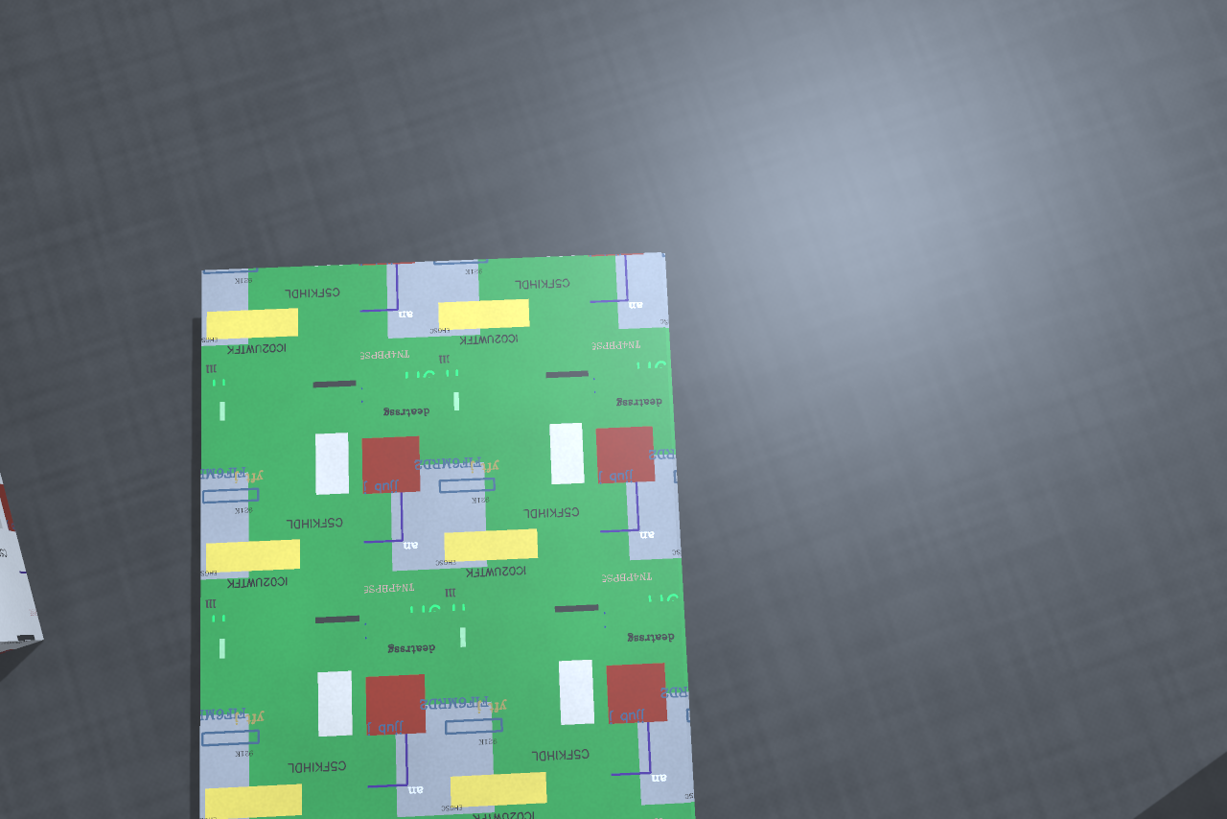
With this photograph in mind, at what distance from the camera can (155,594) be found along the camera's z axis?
0.346 m

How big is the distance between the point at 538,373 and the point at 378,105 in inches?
3.80

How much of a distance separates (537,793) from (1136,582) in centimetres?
16.9

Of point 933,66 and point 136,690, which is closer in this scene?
point 136,690

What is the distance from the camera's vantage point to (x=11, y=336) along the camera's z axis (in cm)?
35.6

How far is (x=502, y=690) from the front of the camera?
0.322 metres

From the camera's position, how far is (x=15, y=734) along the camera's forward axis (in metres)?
0.340

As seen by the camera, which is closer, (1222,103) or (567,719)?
(567,719)

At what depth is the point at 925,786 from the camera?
342 millimetres

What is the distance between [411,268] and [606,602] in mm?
99

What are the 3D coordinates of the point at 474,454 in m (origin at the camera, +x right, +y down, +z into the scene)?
(-0.035, 0.011, 0.331)

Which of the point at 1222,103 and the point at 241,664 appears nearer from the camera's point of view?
the point at 241,664

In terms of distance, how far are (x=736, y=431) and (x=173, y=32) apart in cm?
19.6

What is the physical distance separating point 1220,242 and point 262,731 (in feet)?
0.950

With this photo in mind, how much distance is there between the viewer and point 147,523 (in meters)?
0.349

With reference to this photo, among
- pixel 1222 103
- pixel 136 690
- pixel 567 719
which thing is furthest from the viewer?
pixel 1222 103

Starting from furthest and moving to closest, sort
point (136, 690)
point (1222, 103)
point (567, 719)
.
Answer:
1. point (1222, 103)
2. point (136, 690)
3. point (567, 719)

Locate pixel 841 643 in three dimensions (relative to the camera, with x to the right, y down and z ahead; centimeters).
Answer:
(6.1, 6.2, 34.7)

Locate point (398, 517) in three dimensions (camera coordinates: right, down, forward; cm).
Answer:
(-5.4, 2.7, 32.8)

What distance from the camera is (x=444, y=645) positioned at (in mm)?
323

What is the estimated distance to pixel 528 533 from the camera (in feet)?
1.075

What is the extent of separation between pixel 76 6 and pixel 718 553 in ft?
0.782

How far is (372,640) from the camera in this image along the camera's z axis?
0.323 metres
